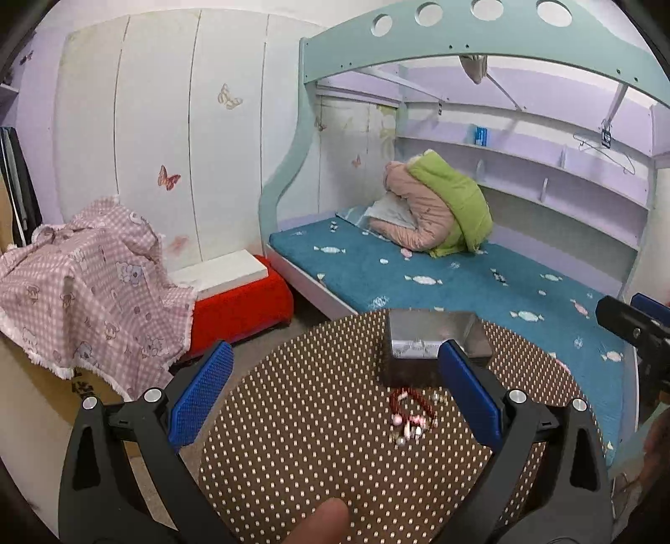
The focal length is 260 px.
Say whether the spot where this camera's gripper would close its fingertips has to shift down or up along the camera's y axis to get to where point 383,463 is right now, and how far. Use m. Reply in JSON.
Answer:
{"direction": "down", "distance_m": 0.179}

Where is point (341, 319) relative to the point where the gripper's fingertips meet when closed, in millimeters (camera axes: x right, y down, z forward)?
(11, 54, 317)

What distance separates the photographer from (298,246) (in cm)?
136.2

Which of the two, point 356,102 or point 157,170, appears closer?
point 157,170

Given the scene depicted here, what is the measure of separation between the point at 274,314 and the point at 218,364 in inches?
49.79

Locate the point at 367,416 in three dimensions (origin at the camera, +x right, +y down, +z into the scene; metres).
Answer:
(0.039, 0.181, 0.278)

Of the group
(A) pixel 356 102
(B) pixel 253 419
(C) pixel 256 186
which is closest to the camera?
(B) pixel 253 419

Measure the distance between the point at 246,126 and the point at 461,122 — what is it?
4.576ft

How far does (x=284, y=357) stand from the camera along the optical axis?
1.201 feet

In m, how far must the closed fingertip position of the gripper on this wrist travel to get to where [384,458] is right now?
0.207

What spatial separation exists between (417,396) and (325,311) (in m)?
0.850

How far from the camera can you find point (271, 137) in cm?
126.8

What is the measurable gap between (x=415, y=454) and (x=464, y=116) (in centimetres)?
189.0

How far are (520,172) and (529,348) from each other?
1358 millimetres

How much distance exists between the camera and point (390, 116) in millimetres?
1707

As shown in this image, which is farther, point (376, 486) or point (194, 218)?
point (194, 218)

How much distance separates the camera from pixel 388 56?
73.5 centimetres

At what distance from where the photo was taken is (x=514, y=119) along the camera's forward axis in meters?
1.119

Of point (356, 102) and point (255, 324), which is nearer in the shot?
point (255, 324)

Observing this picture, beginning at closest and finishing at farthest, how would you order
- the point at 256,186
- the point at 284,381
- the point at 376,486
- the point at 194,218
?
1. the point at 376,486
2. the point at 284,381
3. the point at 194,218
4. the point at 256,186

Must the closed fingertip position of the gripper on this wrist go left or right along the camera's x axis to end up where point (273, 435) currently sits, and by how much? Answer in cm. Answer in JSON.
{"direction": "left", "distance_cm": 7.2}

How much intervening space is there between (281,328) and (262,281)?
34.3 cm

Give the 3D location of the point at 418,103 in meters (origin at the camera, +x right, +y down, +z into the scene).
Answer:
(0.646, -1.280, 1.614)

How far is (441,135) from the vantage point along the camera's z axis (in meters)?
1.562

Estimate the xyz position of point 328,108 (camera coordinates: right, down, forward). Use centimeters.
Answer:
(-4.3, -101.3, 138.8)

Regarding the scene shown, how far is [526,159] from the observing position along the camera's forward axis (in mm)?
1074

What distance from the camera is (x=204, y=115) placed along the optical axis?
0.988 metres
